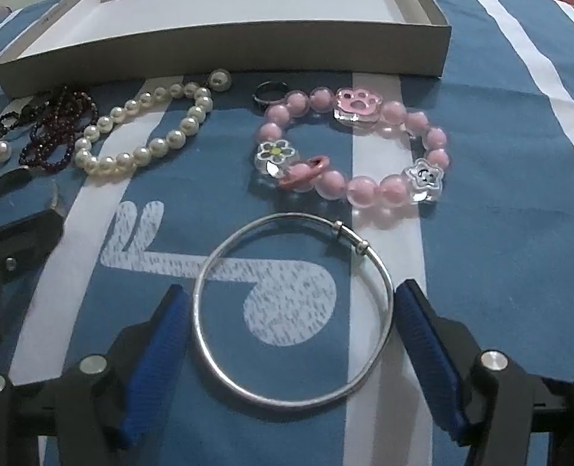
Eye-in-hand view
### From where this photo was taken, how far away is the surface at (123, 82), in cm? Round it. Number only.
21

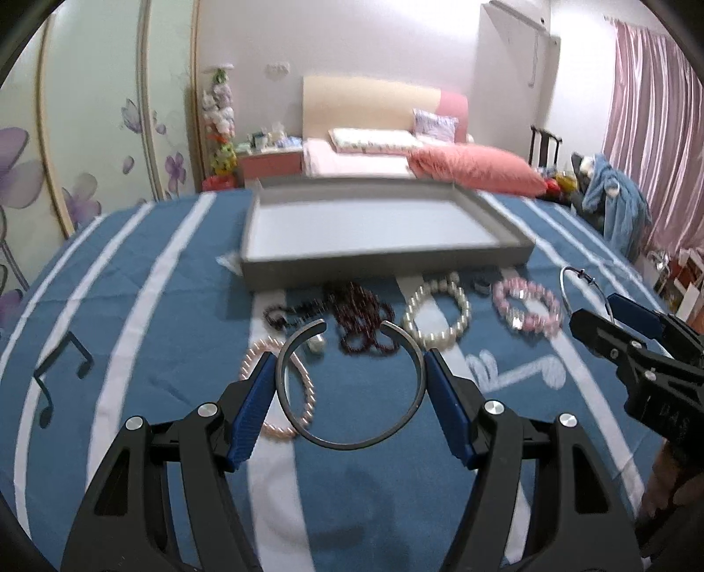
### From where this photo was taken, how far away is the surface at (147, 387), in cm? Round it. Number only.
14

